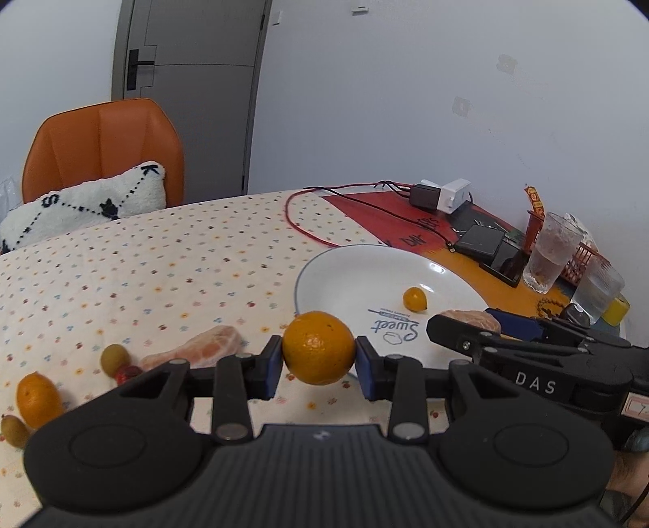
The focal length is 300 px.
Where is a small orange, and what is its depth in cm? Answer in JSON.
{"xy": [319, 347], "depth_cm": 13.0}
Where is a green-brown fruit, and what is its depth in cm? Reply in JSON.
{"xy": [116, 356], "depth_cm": 18.5}
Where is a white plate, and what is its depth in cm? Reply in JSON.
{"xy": [359, 284], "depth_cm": 32.8}
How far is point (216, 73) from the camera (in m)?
1.390
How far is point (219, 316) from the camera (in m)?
0.268
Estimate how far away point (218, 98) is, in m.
1.494
